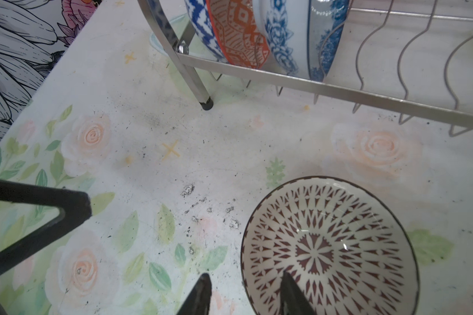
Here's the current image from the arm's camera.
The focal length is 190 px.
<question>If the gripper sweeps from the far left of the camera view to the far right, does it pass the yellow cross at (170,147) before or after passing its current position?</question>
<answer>before</answer>
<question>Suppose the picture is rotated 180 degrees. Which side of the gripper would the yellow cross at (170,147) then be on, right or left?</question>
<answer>right</answer>
